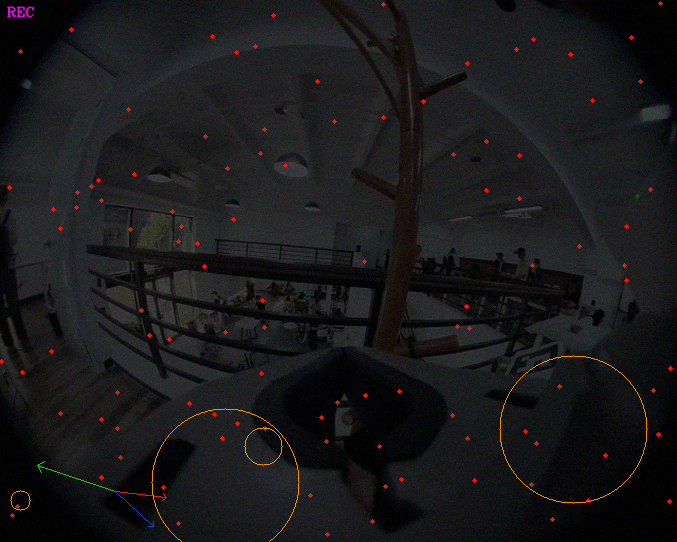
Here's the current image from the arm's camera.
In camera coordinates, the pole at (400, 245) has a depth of 0.18 m.
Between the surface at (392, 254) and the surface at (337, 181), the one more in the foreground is the surface at (392, 254).
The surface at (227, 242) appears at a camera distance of 5.54 m.
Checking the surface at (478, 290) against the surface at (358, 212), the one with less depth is the surface at (478, 290).
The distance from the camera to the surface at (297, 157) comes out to 1.89 m.
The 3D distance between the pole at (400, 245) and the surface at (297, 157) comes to 2.37 m.
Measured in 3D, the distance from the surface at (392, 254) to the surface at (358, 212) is 5.88 m.
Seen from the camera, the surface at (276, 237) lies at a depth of 5.64 m.
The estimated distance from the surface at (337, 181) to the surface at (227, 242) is 4.83 m.
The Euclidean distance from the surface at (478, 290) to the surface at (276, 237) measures 5.99 m.
